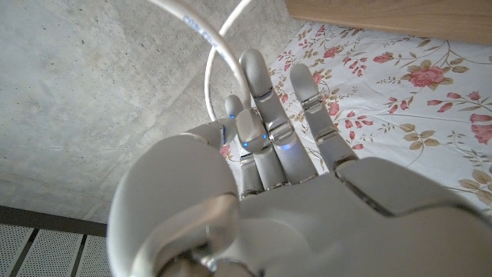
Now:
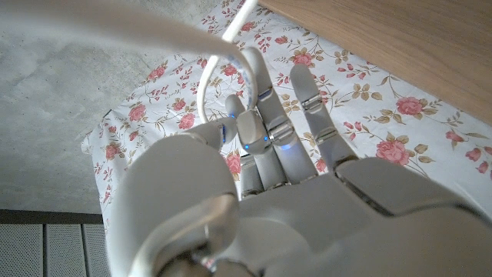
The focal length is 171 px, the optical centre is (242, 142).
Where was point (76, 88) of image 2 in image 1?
[177, 132]
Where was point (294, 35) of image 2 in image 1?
[402, 48]
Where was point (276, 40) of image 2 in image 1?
[375, 59]
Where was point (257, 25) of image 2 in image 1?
[344, 47]
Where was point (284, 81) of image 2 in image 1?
[400, 107]
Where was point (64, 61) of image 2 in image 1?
[172, 113]
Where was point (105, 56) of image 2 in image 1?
[198, 104]
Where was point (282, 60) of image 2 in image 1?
[390, 81]
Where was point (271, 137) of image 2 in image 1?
moved
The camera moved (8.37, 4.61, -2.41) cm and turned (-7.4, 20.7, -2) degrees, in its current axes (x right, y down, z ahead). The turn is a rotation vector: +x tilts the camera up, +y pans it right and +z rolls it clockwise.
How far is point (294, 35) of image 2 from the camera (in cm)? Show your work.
Same point in image 1: (402, 48)
Lens distortion: small, but non-square pixels can throw off triangulation
Depth by eye ≈ 58.5 cm
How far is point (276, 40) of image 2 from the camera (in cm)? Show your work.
Same point in image 1: (375, 59)
Lens distortion: small, but non-square pixels can throw off triangulation
Depth by eye ≈ 60.3 cm
